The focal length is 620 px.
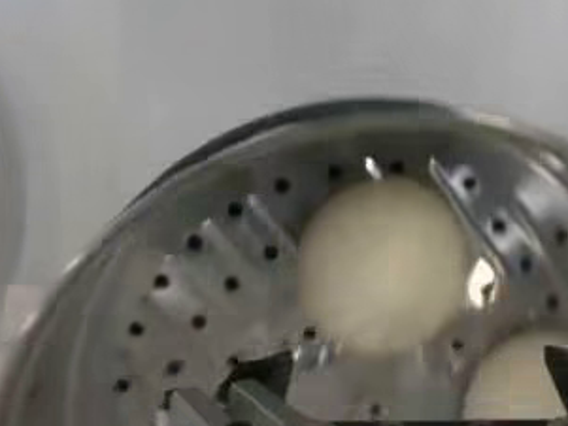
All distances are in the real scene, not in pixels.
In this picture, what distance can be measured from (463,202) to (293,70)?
180 mm

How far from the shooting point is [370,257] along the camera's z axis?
245 mm

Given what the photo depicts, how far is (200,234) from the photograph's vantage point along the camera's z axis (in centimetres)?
28.3

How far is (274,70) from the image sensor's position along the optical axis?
0.416 metres

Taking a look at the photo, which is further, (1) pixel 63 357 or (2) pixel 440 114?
(1) pixel 63 357

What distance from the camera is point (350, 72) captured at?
1.367ft

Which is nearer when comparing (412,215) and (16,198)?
(412,215)

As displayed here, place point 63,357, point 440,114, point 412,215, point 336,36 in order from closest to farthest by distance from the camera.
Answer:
point 440,114 < point 412,215 < point 63,357 < point 336,36

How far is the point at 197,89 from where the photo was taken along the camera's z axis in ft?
1.370

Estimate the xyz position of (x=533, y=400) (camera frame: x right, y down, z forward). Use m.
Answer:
(0.113, 0.086, 0.268)

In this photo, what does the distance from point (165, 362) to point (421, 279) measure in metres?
0.128

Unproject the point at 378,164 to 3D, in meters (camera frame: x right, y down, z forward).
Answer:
(0.043, -0.021, 0.276)

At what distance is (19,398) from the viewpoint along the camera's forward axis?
244mm

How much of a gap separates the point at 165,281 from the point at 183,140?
15.7 centimetres

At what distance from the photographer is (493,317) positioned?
291 millimetres

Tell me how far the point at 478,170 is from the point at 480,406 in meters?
0.111

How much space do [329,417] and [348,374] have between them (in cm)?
2.4

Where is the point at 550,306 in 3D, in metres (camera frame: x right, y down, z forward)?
(0.131, 0.046, 0.290)

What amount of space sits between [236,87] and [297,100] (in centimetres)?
4.0

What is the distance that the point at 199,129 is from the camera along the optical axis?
423 millimetres

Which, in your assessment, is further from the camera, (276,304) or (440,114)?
(276,304)

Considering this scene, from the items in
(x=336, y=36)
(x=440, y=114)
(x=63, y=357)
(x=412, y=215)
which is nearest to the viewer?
(x=440, y=114)

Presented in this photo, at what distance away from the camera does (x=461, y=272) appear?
257mm
